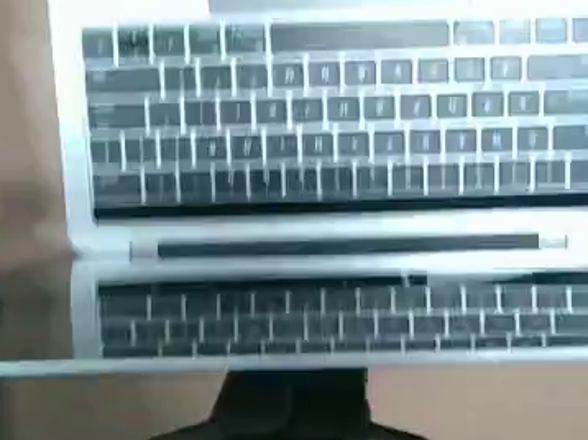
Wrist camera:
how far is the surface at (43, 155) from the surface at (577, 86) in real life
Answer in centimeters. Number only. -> 29.0
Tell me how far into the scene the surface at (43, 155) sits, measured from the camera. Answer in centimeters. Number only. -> 35.7
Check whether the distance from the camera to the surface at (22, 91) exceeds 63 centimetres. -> No.
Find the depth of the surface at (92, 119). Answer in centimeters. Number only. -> 34.6
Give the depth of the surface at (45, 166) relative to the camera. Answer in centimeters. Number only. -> 35.8
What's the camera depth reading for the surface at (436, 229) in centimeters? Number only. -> 34.1
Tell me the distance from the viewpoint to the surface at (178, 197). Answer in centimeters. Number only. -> 35.0
